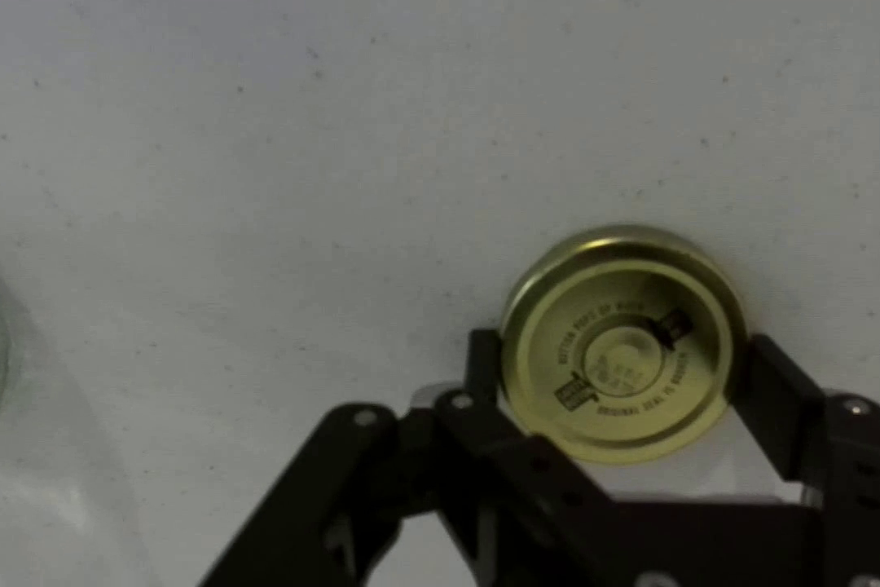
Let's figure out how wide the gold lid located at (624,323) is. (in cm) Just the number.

6.0

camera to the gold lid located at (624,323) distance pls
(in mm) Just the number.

149

